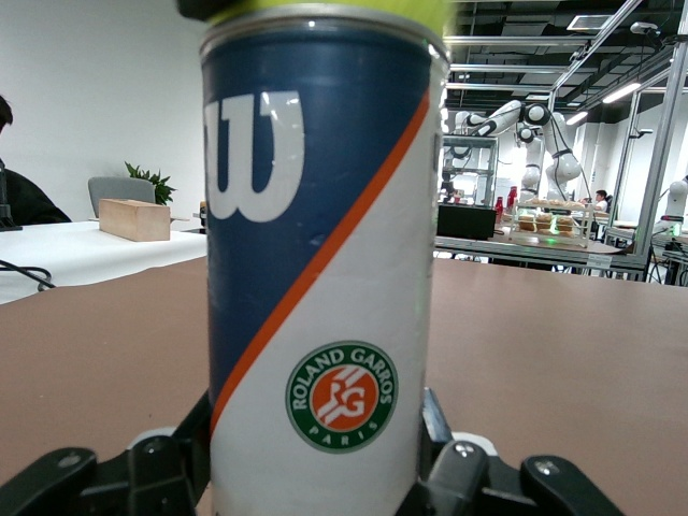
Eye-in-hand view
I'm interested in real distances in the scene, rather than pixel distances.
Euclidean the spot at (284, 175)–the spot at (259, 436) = 6.7 centimetres
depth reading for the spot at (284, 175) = 9.5 centimetres
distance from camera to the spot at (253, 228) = 9.9 centimetres
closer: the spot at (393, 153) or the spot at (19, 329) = The spot at (393, 153)
